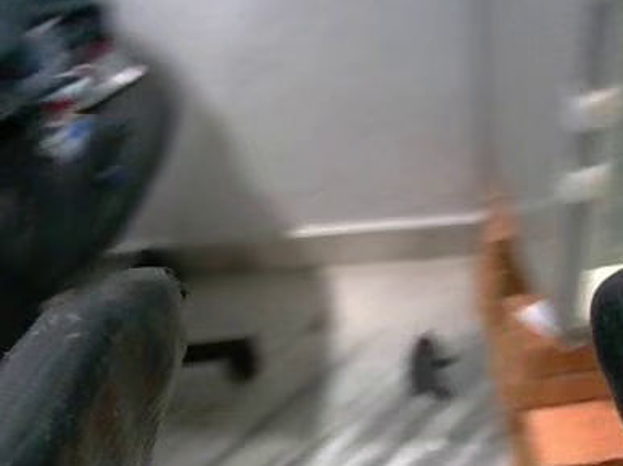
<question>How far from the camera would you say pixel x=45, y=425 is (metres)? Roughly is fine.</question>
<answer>0.06m</answer>
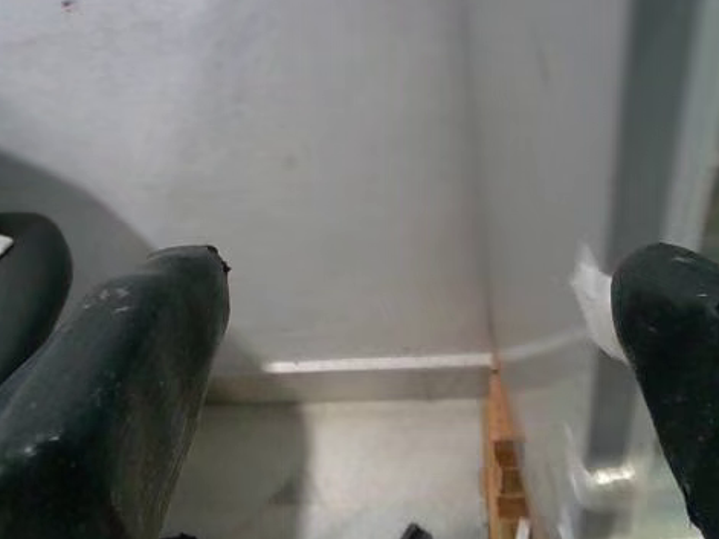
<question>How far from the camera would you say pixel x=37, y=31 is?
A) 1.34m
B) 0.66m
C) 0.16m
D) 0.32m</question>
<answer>B)</answer>
